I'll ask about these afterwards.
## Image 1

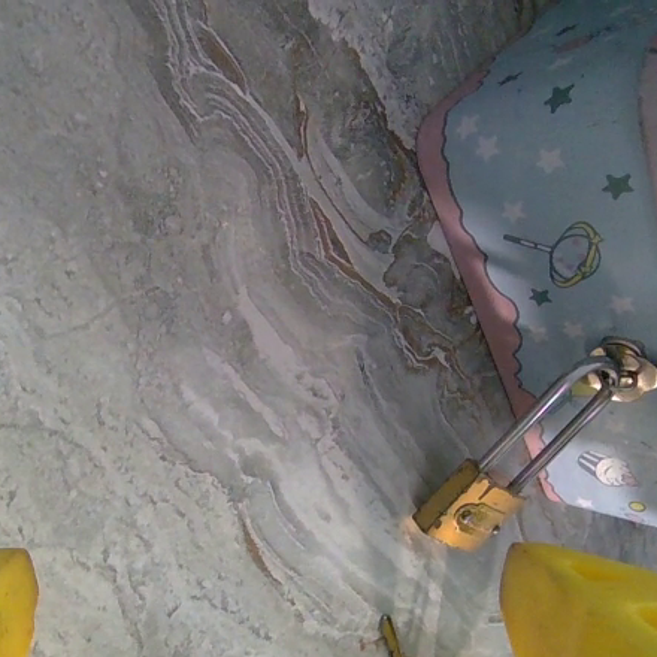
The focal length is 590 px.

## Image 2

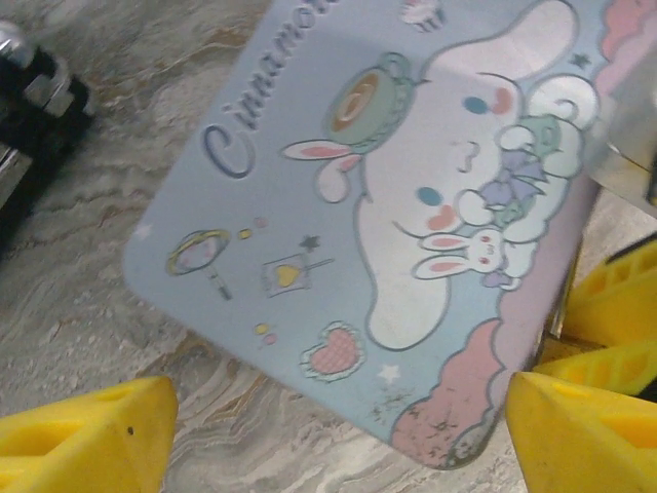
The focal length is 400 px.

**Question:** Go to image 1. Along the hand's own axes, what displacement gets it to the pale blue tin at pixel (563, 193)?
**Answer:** 0.076 metres right; 0.046 metres up; 0.084 metres forward

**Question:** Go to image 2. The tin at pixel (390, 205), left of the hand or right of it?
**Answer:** Right

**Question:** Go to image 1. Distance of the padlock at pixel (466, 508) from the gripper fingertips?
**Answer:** Approx. 0.101 metres

